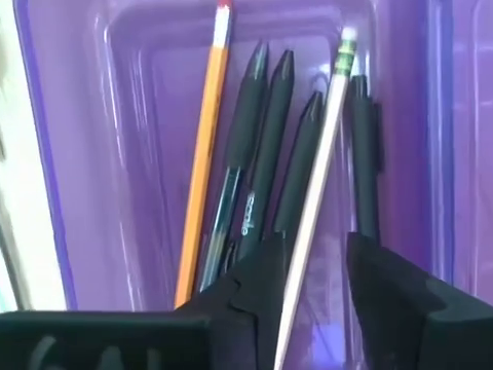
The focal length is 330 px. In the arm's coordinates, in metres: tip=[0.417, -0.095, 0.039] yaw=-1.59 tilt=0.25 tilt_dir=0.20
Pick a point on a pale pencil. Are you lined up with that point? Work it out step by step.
Pale pencil: at (315, 195)
Going straight down, the gripper lands at: (312, 219)
Offset right in the image ≈ 0.001 m
Offset up in the image ≈ 0.011 m
Image right, in the arm's axes = (cos(yaw), sin(yaw)) = (cos(-1.59), sin(-1.59)) = (-0.019, -1.000)
Image up, in the arm's axes = (-sin(yaw), cos(yaw)) = (1.000, -0.019)
Move = offset right × image right + offset up × image up = 0.001 × (-0.019, -1.000) + 0.011 × (1.000, -0.019) = (0.011, -0.001) m
Target = tip + move = (0.417, -0.095) + (0.011, -0.001) = (0.428, -0.096) m
Distance to move = √(0.011² + (-0.001)²) = 0.011 m
Lined up (within 0.02 m)? 0.011 < 0.02, so yes
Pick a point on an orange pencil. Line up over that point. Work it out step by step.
Orange pencil: at (202, 154)
Going straight down, the gripper lands at: (312, 219)
Offset right in the image ≈ -0.049 m
Offset up in the image ≈ 0.029 m
Image right, in the arm's axes = (cos(yaw), sin(yaw)) = (cos(-1.59), sin(-1.59)) = (-0.019, -1.000)
Image up, in the arm's axes = (-sin(yaw), cos(yaw)) = (1.000, -0.019)
Move = offset right × image right + offset up × image up = -0.049 × (-0.019, -1.000) + 0.029 × (1.000, -0.019) = (0.030, 0.048) m
Target = tip + move = (0.417, -0.095) + (0.030, 0.048) = (0.447, -0.047) m
Distance to move = √(0.030² + 0.048²) = 0.057 m
Lined up before moving (within 0.02 m)? 0.057 ≥ 0.02, so no
